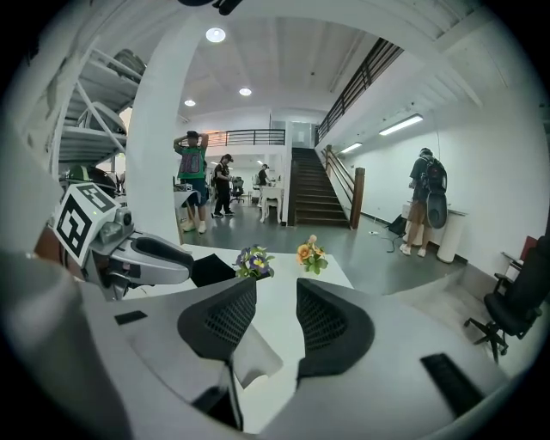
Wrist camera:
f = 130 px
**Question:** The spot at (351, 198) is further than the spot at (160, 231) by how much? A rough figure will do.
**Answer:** approx. 7 ft

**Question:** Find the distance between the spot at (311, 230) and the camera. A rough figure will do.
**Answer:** approx. 8 ft

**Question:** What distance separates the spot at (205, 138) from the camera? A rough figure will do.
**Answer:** approx. 6 ft

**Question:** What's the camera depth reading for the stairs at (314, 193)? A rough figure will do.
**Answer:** approx. 11 ft

